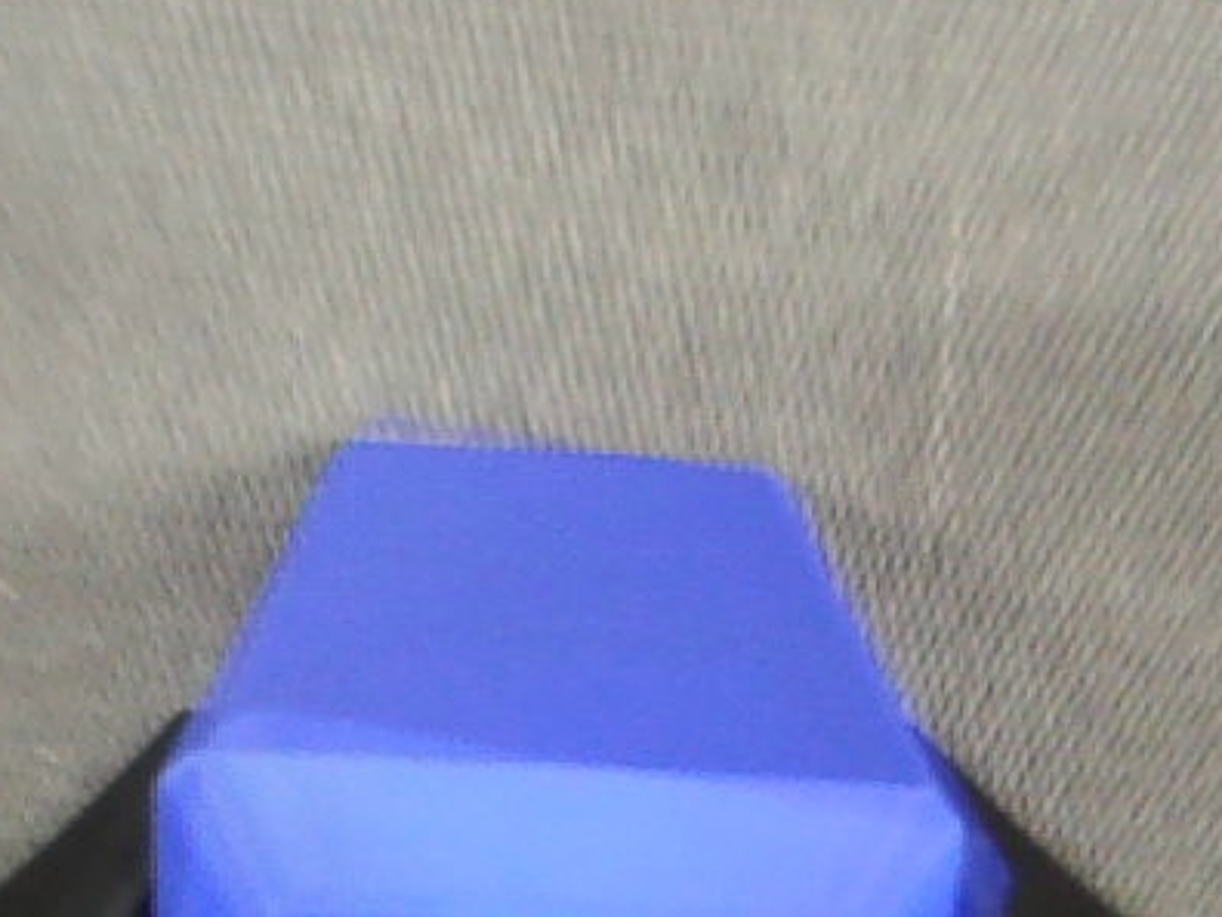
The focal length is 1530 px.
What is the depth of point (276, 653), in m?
0.100
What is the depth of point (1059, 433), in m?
0.159
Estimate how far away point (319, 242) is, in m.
0.157
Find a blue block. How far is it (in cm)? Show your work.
Pixel: (556, 875)
Edge pixels: (155, 839), (989, 839)
Size in the image = 989 - 155 = 834 px
Physical size ≈ 4.8 cm
Distance from the camera = focal length * physical size / size in the image = 1530 * 4.8 / 834 = 8.8 cm
